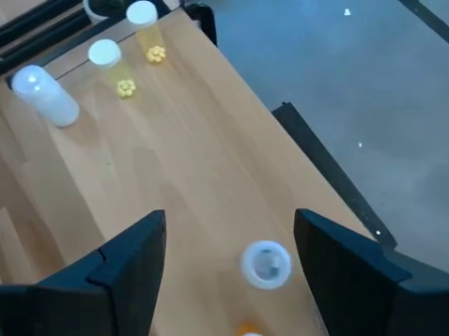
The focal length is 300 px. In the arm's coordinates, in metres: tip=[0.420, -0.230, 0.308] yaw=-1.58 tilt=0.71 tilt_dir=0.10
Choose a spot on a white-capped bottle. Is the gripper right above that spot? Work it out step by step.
White-capped bottle: pixel (266, 262)
Spot straight below the gripper: (236, 255)
Gap right in the image ≈ 0.020 m
Gap up in the image ≈ -0.010 m
Image right, in the arm's axes = (cos(yaw), sin(yaw)) = (cos(-1.58), sin(-1.58)) = (-0.009, -1.000)
Image up, in the arm's axes = (-sin(yaw), cos(yaw)) = (1.000, -0.009)
Move = gap right × image right + gap up × image up = 0.020 × (-0.009, -1.000) + (-0.010) × (1.000, -0.009) = (-0.010, -0.020) m
Goal = tip + move = (0.420, -0.230) + (-0.010, -0.020) = (0.410, -0.250) m
Distance to move = √((-0.010)² + (-0.020)²) = 0.022 m
Lined up (within 0.02 m)? 0.022 ≥ 0.02, so no
